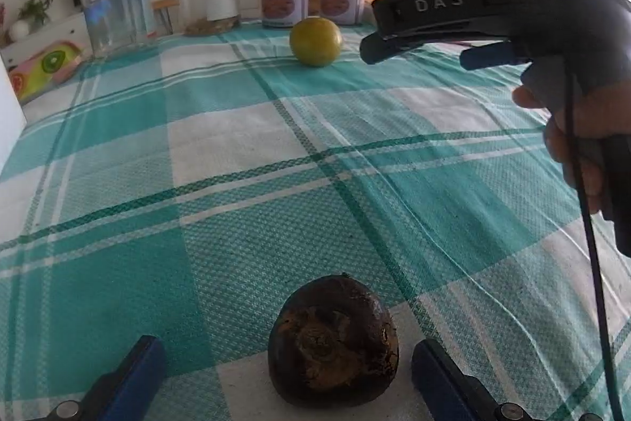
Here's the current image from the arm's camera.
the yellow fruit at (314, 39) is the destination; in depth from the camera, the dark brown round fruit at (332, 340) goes farther
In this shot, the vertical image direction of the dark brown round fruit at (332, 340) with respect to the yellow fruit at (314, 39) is down.
